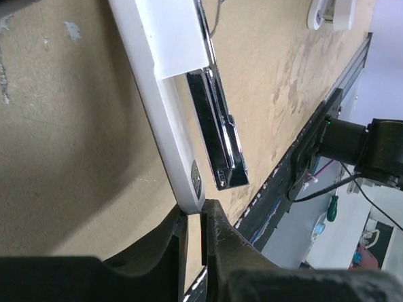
1. how much left or right till im lined up with the chrome magazine at 218,134
Compared with the fingertips, the chrome magazine at 218,134 sits off to the side by 0.9 cm to the right.
2. What's the forward offset of the chrome magazine at 218,134 from the fingertips along the tool axis?
For the fingertips to be even with the chrome magazine at 218,134, the arm must advance 1.1 cm.
